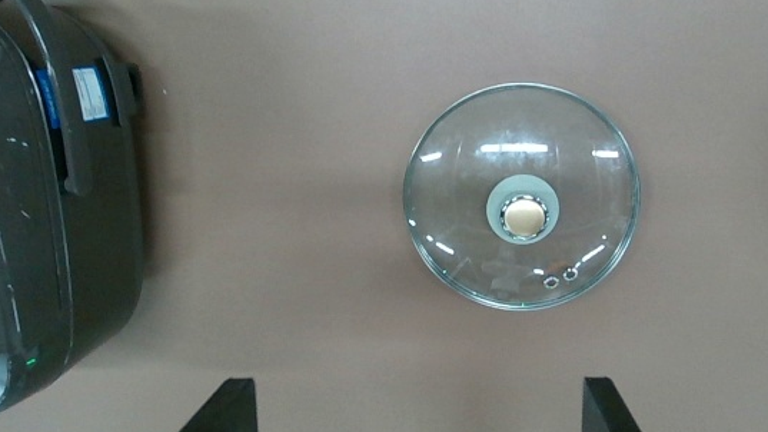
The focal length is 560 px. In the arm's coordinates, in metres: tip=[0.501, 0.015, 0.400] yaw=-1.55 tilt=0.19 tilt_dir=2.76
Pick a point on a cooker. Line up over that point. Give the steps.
Cooker: pixel (60, 219)
Going straight down, the gripper lands at: (475, 138)
Gap right in the picture ≈ -0.326 m
Gap up in the picture ≈ -0.034 m
Picture right, in the arm's axes = (cos(yaw), sin(yaw)) = (cos(-1.55), sin(-1.55)) = (0.021, -1.000)
Picture up, in the arm's axes = (-sin(yaw), cos(yaw)) = (1.000, 0.021)
Move = gap right × picture right + gap up × picture up = -0.326 × (0.021, -1.000) + (-0.034) × (1.000, 0.021) = (-0.041, 0.325) m
Goal = tip + move = (0.501, 0.015) + (-0.041, 0.325) = (0.460, 0.340) m
Length of the move = √((-0.041)² + 0.325²) = 0.328 m
Lined up before the move (within 0.02 m)? 0.328 ≥ 0.02, so no
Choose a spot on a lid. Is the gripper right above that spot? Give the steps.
Lid: pixel (522, 193)
Going straight down, the gripper lands at: (475, 138)
Gap right in the picture ≈ 0.047 m
Gap up in the picture ≈ -0.053 m
Picture right, in the arm's axes = (cos(yaw), sin(yaw)) = (cos(-1.55), sin(-1.55)) = (0.021, -1.000)
Picture up, in the arm's axes = (-sin(yaw), cos(yaw)) = (1.000, 0.021)
Move = gap right × picture right + gap up × picture up = 0.047 × (0.021, -1.000) + (-0.053) × (1.000, 0.021) = (-0.052, -0.048) m
Goal = tip + move = (0.501, 0.015) + (-0.052, -0.048) = (0.449, -0.033) m
Length of the move = √((-0.052)² + (-0.048)²) = 0.071 m
Lined up (within 0.02 m)? 0.071 ≥ 0.02, so no
